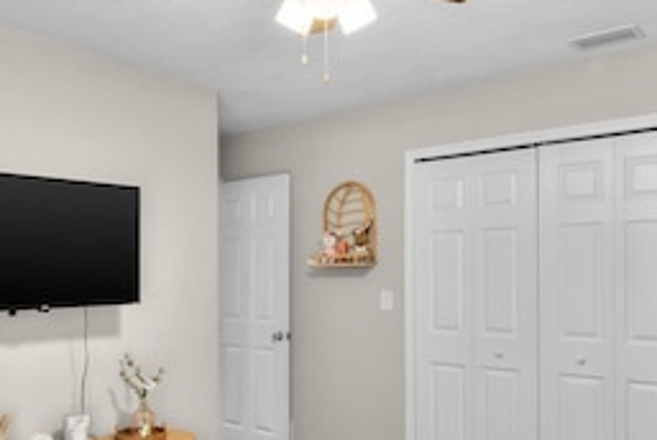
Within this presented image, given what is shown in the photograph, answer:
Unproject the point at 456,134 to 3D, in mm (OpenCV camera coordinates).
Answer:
(716, -477, 4095)

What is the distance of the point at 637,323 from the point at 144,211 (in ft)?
8.20

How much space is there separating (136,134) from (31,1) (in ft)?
3.08

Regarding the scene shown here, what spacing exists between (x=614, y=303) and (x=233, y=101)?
2409 mm

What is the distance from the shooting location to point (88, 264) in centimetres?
311

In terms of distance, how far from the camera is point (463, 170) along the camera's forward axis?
13.3 ft

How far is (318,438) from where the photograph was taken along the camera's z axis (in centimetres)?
457

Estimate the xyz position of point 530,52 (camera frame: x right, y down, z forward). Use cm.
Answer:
(97, -80, 354)

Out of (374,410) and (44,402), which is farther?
(374,410)

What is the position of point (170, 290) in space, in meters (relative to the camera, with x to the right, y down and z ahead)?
(-0.85, 0.38, 3.64)

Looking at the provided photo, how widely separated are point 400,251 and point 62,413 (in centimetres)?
215

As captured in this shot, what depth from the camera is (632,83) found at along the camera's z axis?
3.53 meters

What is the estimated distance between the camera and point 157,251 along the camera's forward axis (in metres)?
3.60

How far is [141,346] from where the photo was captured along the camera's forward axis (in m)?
3.47

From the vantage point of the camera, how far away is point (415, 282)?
4.19m

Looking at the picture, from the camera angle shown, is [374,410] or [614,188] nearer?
[614,188]

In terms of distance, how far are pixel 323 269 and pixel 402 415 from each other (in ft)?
3.51

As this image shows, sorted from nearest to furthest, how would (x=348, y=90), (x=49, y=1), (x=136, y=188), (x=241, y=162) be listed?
1. (x=49, y=1)
2. (x=136, y=188)
3. (x=348, y=90)
4. (x=241, y=162)

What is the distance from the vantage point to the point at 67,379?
312 cm

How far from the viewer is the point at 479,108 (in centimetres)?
402

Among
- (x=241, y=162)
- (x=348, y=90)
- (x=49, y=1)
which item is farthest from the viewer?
(x=241, y=162)

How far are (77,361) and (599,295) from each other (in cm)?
257

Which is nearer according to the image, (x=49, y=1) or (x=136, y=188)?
(x=49, y=1)
